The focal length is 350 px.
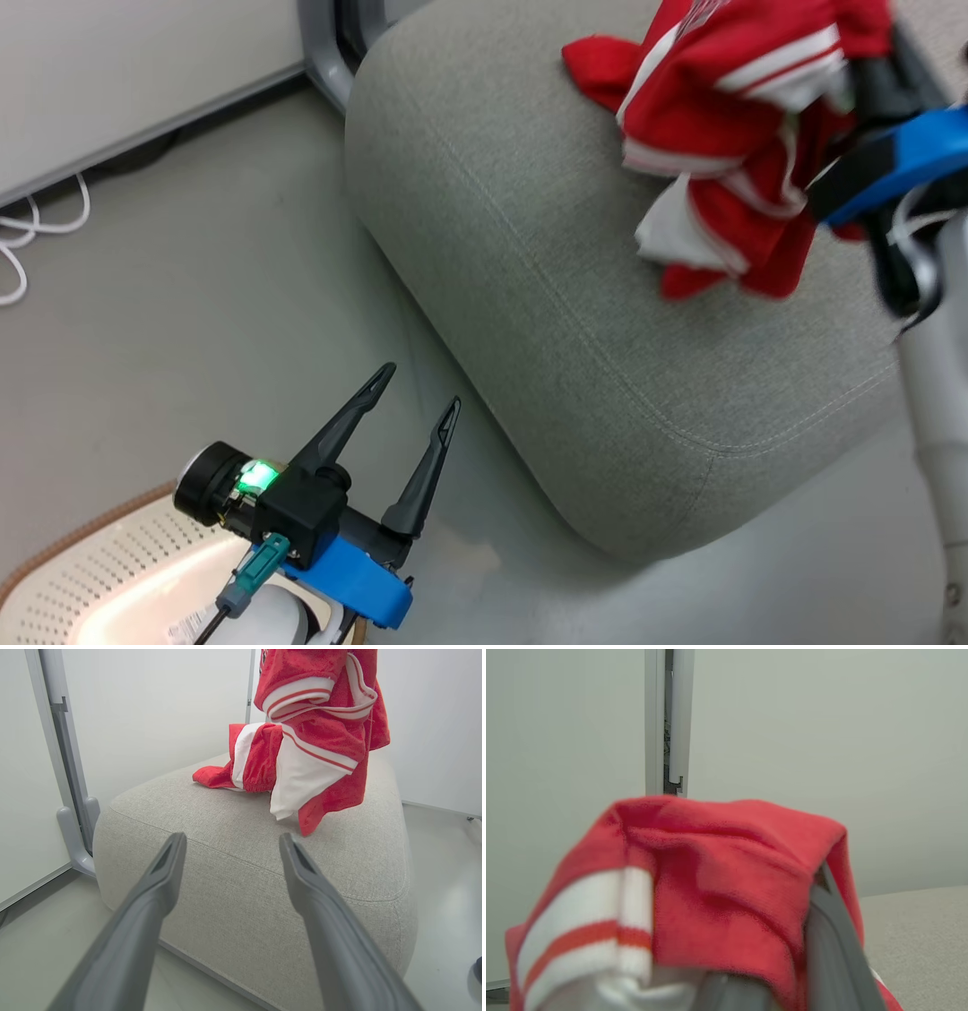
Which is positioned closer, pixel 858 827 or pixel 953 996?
pixel 953 996

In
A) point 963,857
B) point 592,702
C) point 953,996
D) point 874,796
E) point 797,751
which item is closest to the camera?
point 953,996

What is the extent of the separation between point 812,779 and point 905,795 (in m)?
0.289

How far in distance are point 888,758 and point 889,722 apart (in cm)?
8.7

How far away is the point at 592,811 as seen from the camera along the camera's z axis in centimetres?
67.3

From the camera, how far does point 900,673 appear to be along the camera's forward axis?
0.674 metres

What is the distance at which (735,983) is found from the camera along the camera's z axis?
0.065m

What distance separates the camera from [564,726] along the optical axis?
60.3 centimetres

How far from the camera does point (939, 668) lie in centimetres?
68.5

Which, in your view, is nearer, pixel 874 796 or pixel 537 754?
pixel 537 754

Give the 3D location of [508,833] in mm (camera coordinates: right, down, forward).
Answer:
(-372, 5, 654)

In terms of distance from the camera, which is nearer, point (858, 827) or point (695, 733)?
point (695, 733)

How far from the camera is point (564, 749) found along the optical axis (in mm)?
618

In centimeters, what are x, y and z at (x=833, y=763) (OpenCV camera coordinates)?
(23.6, -14.9, 73.9)

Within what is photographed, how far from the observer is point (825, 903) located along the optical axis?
0.249ft

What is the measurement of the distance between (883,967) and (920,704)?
61.1 cm

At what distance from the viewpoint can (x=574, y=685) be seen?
1.902 feet

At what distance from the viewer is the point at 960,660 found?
0.686 metres

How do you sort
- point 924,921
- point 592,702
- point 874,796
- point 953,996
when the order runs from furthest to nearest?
point 874,796
point 592,702
point 924,921
point 953,996

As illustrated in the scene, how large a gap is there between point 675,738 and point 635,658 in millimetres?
143

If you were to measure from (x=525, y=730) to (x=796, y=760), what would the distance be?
1.568 feet

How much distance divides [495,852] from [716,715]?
17.88 inches

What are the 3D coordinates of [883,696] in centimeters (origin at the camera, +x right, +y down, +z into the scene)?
(33.6, -29.2, 68.9)
